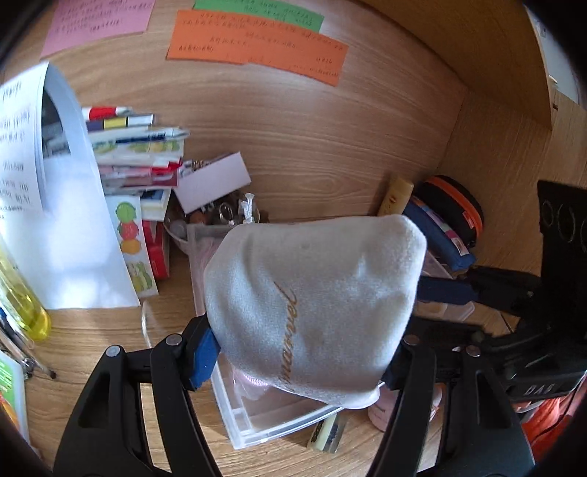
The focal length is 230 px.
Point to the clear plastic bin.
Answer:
(235,411)

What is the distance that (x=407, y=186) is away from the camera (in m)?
0.35

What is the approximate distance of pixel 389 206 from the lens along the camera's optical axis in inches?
15.36

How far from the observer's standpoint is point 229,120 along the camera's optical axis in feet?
0.75

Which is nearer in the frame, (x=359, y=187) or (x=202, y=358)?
(x=202, y=358)

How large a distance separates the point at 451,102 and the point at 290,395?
1.793 feet

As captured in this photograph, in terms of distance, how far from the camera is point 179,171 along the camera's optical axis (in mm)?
191

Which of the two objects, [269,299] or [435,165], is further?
[435,165]

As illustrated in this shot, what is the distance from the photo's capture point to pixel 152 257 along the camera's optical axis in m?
0.18

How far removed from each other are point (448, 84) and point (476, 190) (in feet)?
0.73

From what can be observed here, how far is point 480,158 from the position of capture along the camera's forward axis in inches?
12.61

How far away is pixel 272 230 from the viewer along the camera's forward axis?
0.10 m

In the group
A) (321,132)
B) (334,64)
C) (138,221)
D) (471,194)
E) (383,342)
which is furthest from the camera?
(471,194)

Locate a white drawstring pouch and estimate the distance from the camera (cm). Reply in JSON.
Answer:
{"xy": [312, 297], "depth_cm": 7.7}

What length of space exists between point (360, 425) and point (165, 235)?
0.26 meters

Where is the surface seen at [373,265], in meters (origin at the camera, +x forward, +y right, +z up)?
(0.070, 0.026, -0.009)

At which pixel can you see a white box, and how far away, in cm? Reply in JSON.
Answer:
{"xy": [213, 182], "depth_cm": 19.8}

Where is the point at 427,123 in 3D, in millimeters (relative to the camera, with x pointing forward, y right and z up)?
(338, 257, 218)

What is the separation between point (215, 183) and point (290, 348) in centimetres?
16.9

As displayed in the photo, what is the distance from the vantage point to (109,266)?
14.2cm
